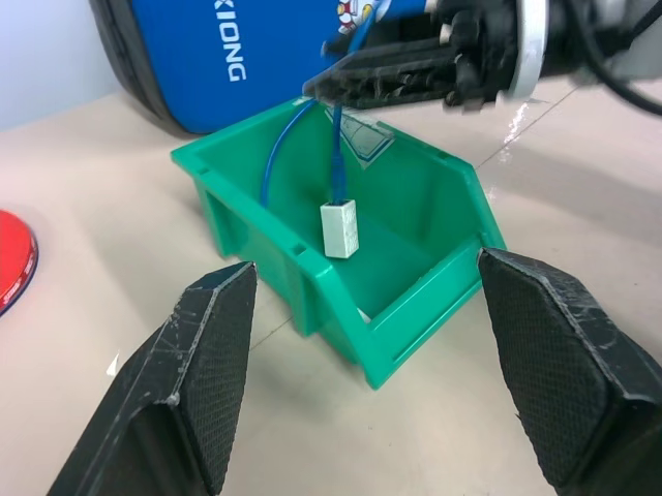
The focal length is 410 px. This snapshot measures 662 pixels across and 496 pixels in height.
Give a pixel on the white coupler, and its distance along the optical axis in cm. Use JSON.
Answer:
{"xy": [339, 228], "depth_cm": 27.4}

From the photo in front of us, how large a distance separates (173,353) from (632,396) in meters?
0.066

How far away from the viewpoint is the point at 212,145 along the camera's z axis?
26.7 cm

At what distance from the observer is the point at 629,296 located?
0.850 ft

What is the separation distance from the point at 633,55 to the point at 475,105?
0.248 ft

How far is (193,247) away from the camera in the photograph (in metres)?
0.307

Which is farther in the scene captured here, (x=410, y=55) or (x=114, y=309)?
(x=114, y=309)

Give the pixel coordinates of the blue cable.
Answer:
(335, 154)

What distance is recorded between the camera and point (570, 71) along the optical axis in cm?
18.6

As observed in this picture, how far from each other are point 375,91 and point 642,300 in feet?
0.714

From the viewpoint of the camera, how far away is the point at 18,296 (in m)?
0.283

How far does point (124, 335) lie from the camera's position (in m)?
0.258

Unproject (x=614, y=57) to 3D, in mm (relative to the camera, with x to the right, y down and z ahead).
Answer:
(130, -88, 186)

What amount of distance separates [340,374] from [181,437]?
0.176 m

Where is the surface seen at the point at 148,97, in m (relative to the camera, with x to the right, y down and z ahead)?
(-0.191, -0.159, 0.426)

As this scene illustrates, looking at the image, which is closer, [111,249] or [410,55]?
[410,55]

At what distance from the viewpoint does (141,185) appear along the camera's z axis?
370 millimetres

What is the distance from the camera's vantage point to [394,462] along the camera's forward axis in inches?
7.68

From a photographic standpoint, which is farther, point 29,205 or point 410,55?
point 29,205
